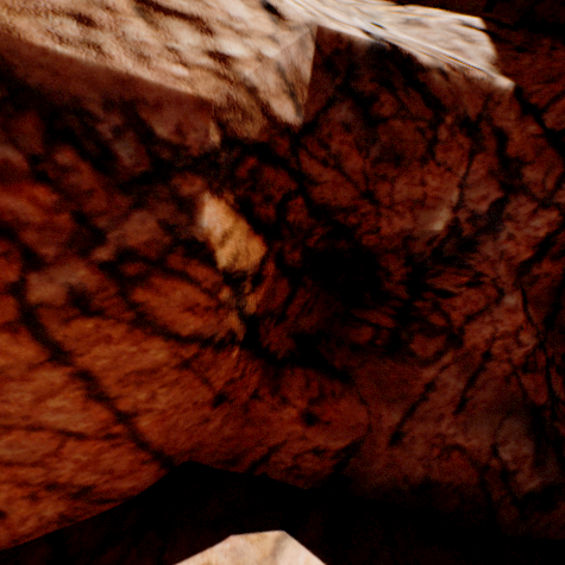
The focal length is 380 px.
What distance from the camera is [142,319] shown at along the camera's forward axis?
3069 mm

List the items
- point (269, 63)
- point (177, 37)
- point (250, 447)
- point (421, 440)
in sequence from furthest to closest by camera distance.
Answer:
1. point (421, 440)
2. point (250, 447)
3. point (269, 63)
4. point (177, 37)

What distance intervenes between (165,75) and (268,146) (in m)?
1.13

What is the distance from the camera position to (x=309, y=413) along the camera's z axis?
14.8 ft

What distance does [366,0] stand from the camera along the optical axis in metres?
7.08

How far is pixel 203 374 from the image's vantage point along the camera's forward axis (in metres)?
3.69

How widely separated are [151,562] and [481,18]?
28.4ft

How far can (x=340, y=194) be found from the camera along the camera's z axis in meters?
4.49

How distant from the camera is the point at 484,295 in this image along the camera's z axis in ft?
16.5

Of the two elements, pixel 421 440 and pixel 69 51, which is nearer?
pixel 69 51

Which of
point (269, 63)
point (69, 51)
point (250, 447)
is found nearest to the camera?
point (69, 51)

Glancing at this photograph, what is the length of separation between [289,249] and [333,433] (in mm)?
2276

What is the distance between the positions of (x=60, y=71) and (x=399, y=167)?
12.2 ft

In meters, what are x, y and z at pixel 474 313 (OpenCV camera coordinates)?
(2.40, 0.38, 4.99)

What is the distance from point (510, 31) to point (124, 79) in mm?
6370

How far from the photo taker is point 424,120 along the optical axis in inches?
191

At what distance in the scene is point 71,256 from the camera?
2.84 m

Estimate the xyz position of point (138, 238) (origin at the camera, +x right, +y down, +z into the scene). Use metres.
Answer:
(-1.17, -0.36, 2.99)

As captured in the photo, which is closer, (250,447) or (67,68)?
(67,68)

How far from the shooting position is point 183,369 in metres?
3.49

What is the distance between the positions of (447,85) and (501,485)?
5057mm

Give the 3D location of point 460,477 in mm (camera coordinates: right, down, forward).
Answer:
(2146, 2362, 4826)

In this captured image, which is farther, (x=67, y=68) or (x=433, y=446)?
(x=433, y=446)
